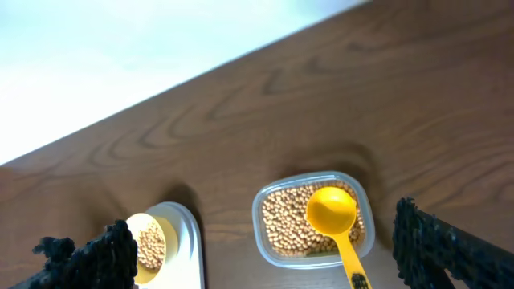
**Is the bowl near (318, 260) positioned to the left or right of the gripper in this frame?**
Right.

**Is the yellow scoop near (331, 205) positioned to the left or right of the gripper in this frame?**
Right.

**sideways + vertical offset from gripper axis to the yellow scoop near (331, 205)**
Right: 0.105 m, down: 0.158 m.

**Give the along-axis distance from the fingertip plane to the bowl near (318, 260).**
Roughly 0.175 m.

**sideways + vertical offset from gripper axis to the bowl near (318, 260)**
Right: 0.083 m, down: 0.211 m.

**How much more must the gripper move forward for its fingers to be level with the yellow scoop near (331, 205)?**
Roughly 0.221 m.

